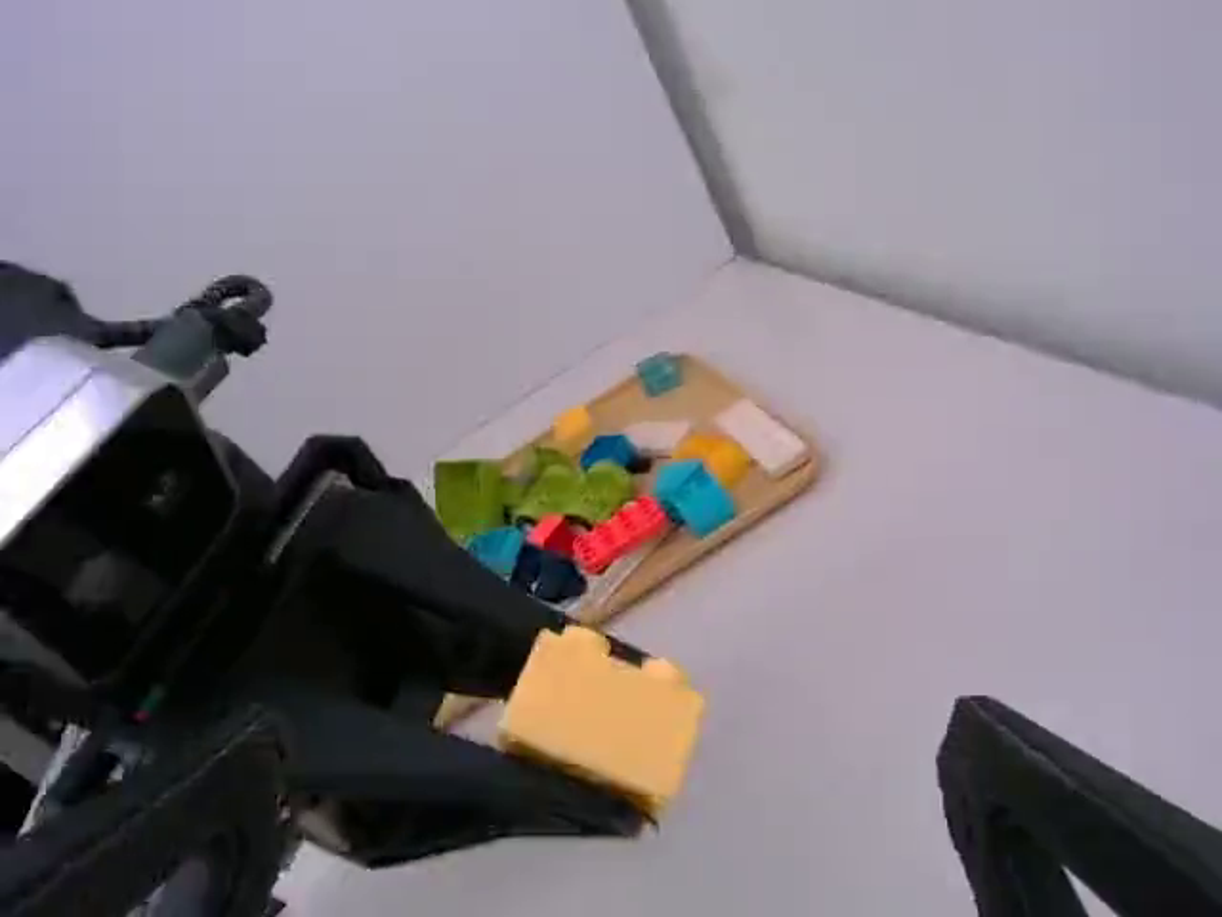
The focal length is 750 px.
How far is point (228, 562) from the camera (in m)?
0.163
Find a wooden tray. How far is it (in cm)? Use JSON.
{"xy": [713, 396], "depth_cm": 63.5}
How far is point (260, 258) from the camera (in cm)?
69.7
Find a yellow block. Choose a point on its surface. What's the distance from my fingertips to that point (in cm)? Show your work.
Where the fingertips would meet: pixel (618, 742), depth ≈ 9.5 cm
Yellow block: pixel (602, 715), depth ≈ 12.9 cm
Forward = object depth − fingertip depth = 12.9 − 9.5 = 3.4 cm
Right of the fingertips ≈ -0.3 cm
Down from the fingertips ≈ 0.8 cm
Distance = √(forward² + right² + down²) = √(3.4² + (-0.3)² + 0.8²) = 3.5 cm
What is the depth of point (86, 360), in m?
0.117
